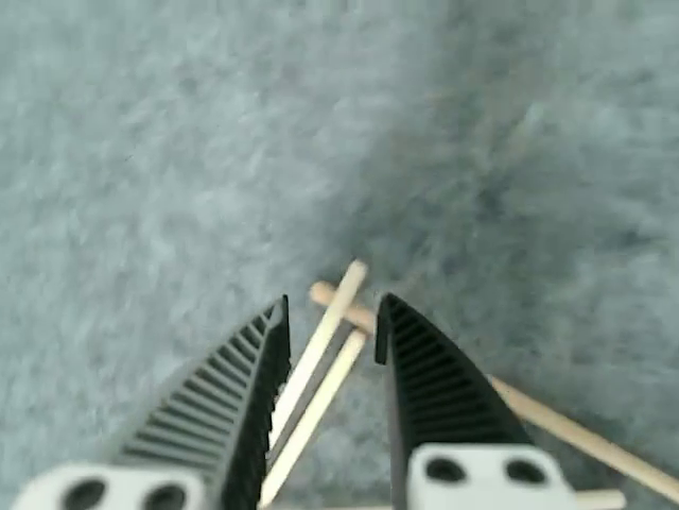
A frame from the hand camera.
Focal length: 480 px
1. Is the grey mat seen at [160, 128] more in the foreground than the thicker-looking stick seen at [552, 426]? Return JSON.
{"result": false}
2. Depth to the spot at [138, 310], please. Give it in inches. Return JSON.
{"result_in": 6.3}
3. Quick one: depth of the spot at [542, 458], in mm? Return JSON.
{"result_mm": 74}
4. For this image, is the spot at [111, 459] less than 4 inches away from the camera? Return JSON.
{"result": true}
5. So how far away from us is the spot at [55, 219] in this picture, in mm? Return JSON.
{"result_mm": 162}
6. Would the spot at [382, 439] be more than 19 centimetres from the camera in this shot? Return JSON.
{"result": false}
